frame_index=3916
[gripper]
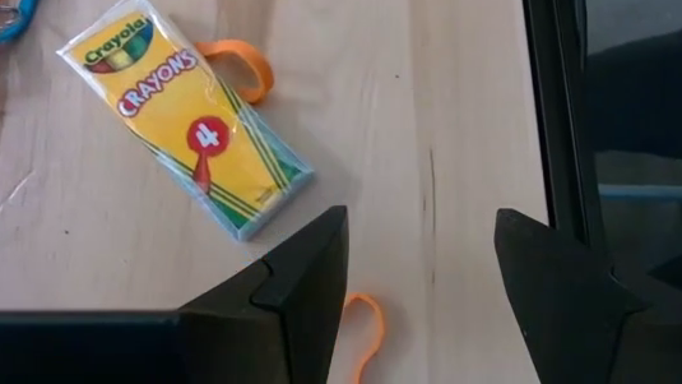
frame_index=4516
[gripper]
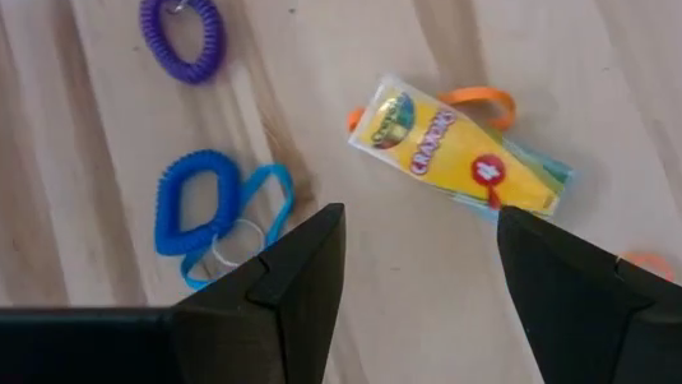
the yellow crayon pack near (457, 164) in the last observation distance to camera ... 18.6 cm
